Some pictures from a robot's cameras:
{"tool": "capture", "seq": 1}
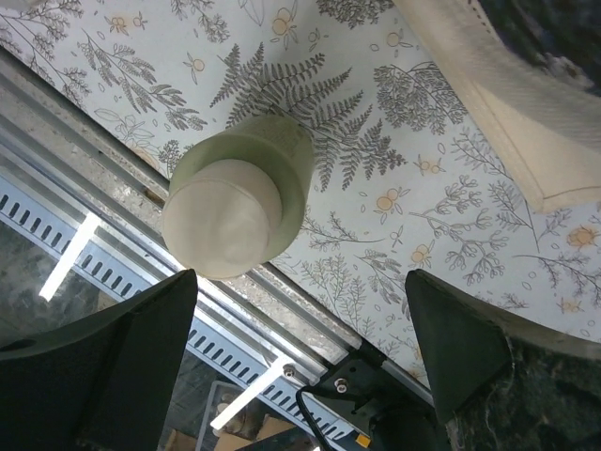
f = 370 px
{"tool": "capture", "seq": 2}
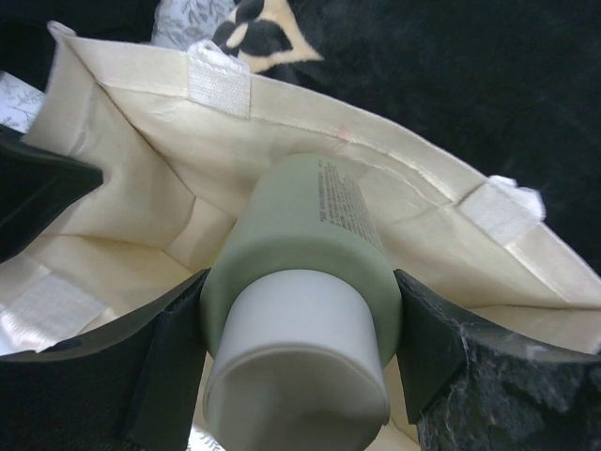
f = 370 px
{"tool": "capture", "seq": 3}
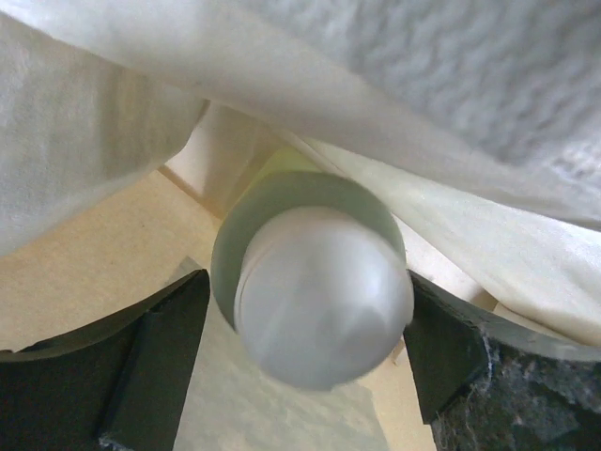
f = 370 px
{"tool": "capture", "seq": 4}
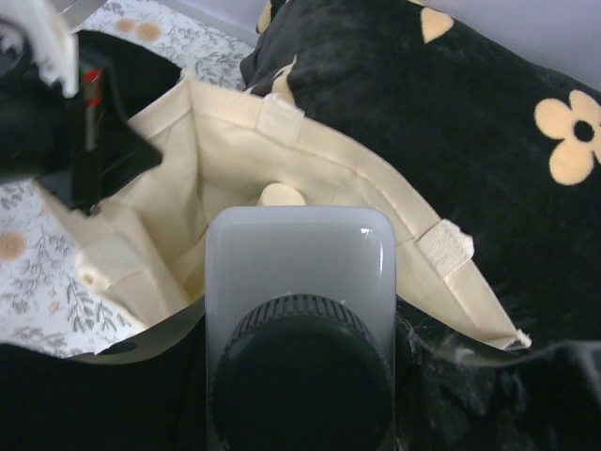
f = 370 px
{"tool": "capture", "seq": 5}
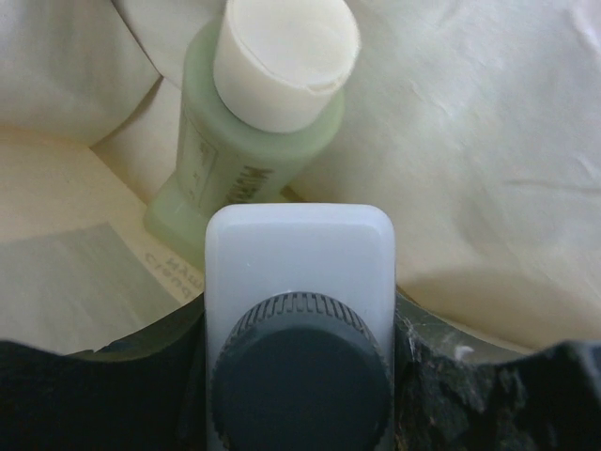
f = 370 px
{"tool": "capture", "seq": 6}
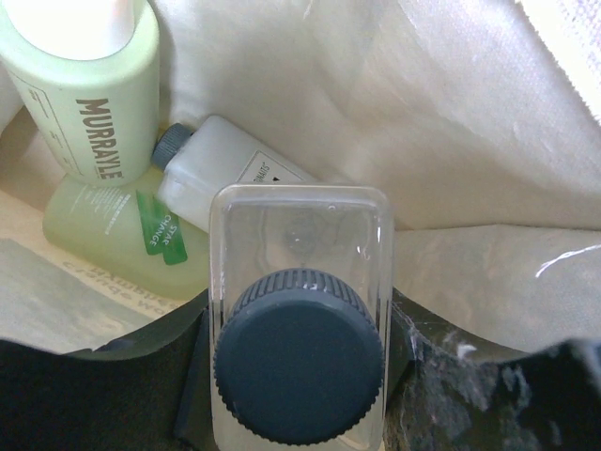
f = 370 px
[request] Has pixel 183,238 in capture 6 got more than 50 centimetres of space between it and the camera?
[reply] Nope
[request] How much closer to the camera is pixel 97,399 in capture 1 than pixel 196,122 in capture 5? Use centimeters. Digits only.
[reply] 6.8
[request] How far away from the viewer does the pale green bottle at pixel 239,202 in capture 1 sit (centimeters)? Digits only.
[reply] 14.6
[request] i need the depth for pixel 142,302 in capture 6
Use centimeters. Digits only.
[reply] 25.8
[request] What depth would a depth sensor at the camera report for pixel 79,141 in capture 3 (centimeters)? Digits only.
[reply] 12.8
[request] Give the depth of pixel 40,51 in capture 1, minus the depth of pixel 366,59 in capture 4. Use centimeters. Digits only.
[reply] -9.2
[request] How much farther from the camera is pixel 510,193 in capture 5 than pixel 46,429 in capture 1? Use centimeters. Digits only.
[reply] 10.3
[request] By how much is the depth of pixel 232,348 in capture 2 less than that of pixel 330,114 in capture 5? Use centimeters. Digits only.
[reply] 6.4
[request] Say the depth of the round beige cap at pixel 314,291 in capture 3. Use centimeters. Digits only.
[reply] 10.4
